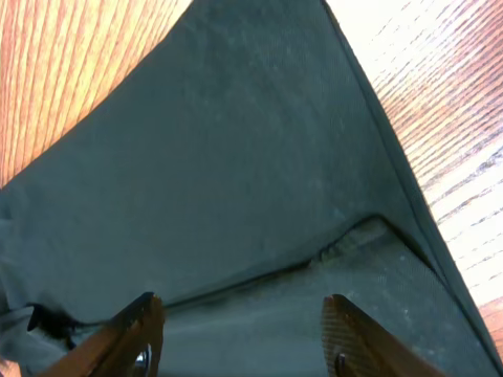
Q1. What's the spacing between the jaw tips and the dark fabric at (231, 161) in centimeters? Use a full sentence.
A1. Distance from the claw tips to the dark fabric at (231, 161) is estimated at 13.8 cm.

